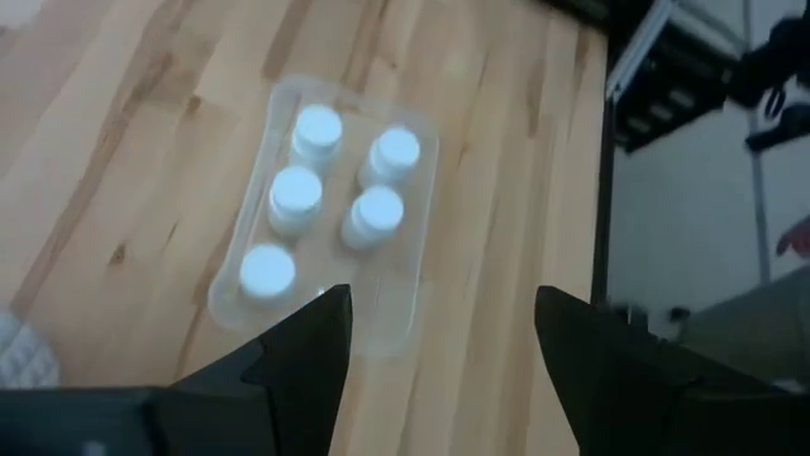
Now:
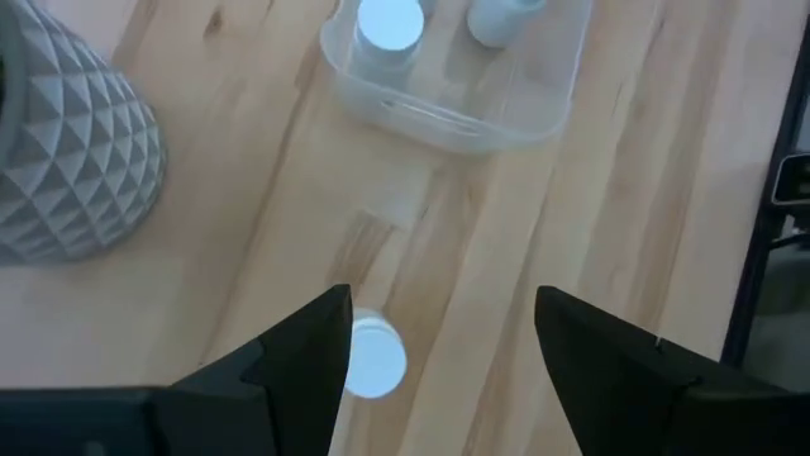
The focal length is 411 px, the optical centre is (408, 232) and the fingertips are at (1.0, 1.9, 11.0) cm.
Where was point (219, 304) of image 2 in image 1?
out of view
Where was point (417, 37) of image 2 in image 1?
[289, 281]
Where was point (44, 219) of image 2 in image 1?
out of view
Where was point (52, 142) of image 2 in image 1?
out of view
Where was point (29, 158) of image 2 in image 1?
out of view
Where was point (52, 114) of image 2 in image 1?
out of view
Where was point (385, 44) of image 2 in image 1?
[262, 291]
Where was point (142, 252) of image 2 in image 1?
out of view
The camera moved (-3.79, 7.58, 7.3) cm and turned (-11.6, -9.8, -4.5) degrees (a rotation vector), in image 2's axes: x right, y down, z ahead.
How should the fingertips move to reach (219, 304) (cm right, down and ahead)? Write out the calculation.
Same point in image 1: out of view, so can't triangulate
Depth: about 26.8 cm
Right of the camera = (x - centre x) * depth / focal length = (219 - 408) * 26.8 / 411 = -12.3 cm
Down from the camera = (y - centre y) * depth / focal length = (304 - 232) * 26.8 / 411 = 4.7 cm
From the fingertips = (right, down, depth) - fingertips = (-12.3, 4.7, 26.8) - (1.0, 1.9, 11.0) = (-13.3, 2.8, 15.8) cm
Between the fingers? no
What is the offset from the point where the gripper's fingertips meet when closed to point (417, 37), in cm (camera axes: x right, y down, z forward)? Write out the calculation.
Same point in image 1: (289, 281)
Lens distortion: small
Corrected for the turn = (289, 281) rotated by (11.6, 9.8, 4.5) degrees = (362, 191)
Shift in y = 191 - 37 = 154 px
Pixels from centre = 191 - 232 = -41 px
Depth = (focal length * move down - pixels from centre * move ahead) / shift = (411 * 7.58 - (-41) * 7.3) / 154 = (3115.38 - (-299.3)) / 154 = 3414.68 / 154 = 22.2 cm
Right of the camera = (x - centre x) * depth / focal length = (417 - 408) * 22.2 / 411 = 0.5 cm
Down from the camera = (y - centre y) * depth / focal length = (37 - 232) * 22.2 / 411 = -10.5 cm
From the fingertips = (right, down, depth) - fingertips = (0.5, -10.5, 22.2) - (1.0, 1.9, 11.0) = (-0.5, -12.4, 11.2) cm
Between the fingers? no
